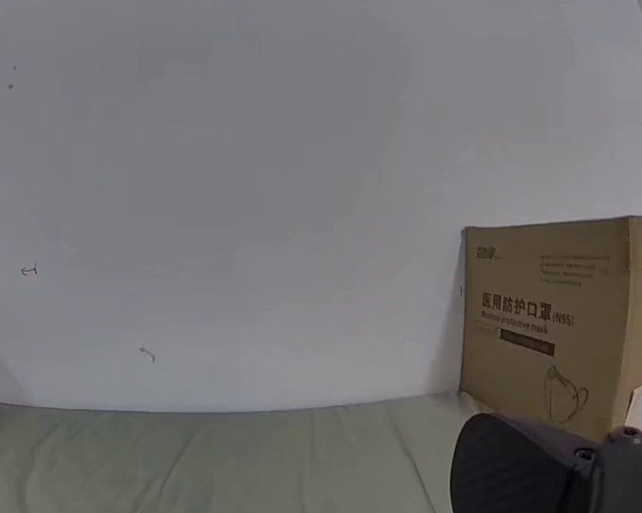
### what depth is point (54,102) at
0.94 m

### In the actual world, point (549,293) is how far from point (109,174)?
1.14 m

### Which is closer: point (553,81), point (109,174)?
point (109,174)

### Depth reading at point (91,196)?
0.98 m

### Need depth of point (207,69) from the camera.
1.06 m

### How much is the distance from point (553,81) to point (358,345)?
1.20 m

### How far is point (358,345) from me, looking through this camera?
1.19 m

